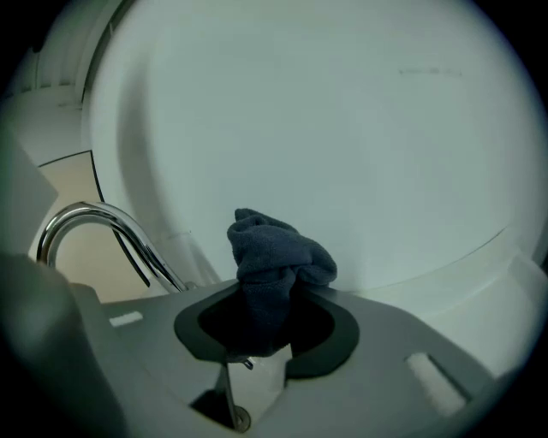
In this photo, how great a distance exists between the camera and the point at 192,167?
170 millimetres

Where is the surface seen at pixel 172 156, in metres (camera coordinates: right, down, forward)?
(-0.158, -0.097, 0.169)

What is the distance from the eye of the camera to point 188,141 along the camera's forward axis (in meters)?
0.159

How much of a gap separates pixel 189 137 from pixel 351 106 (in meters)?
0.236

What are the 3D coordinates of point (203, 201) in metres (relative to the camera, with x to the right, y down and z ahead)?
(-0.100, -0.023, 0.180)

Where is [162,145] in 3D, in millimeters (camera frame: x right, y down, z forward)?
(-183, -122, 165)

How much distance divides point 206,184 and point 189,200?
4.0cm

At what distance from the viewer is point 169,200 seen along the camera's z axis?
0.643 feet

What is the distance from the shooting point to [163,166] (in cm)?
17.7

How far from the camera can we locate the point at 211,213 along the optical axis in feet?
0.603

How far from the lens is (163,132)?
0.156m

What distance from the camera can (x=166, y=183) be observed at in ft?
0.612

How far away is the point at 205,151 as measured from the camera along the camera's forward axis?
16.5 cm

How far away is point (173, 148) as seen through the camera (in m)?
0.164
